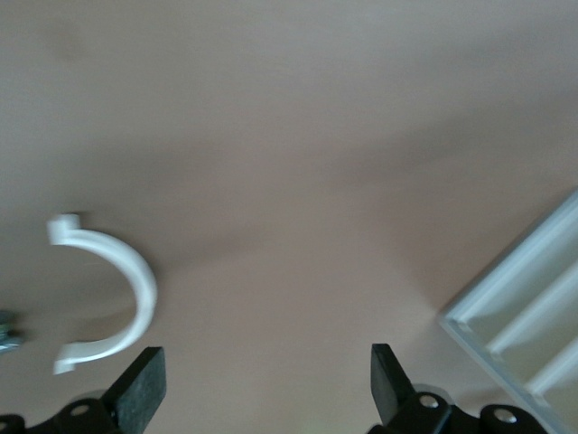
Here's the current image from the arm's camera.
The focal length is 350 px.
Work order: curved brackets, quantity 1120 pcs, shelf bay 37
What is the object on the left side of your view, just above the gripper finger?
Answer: It is a white, curved piece shaped like a backwards letter C.
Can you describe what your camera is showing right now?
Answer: A white curved piece lies on a plain beige-grey surface, with a pale slatted or compartmented object at the right, a small dark and greenish item at the left edge, and two black gripper fingers at the bottom.
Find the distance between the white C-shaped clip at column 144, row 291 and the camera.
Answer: approximately 40.4 centimetres
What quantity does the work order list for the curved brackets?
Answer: 1120 pcs
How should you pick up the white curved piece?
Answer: Grip gently across the curved band.
